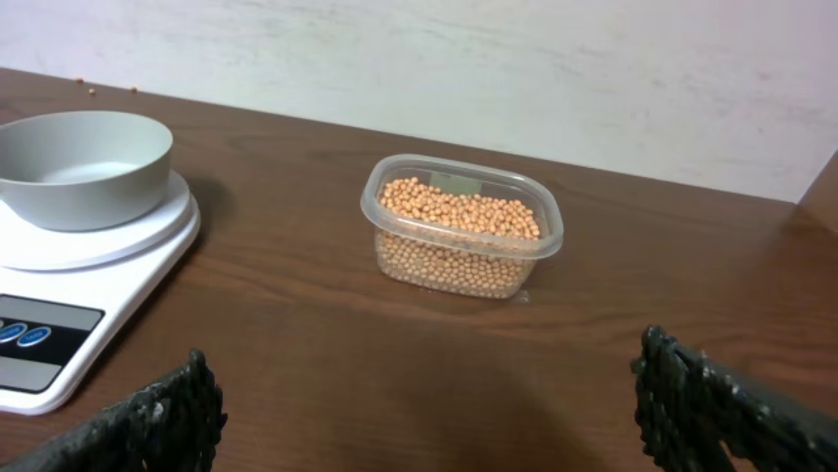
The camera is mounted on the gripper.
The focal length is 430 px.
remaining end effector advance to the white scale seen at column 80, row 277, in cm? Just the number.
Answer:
17.1
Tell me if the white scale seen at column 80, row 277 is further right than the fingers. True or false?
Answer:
False
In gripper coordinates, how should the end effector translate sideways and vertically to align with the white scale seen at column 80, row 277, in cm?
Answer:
left 22.5 / down 7.2
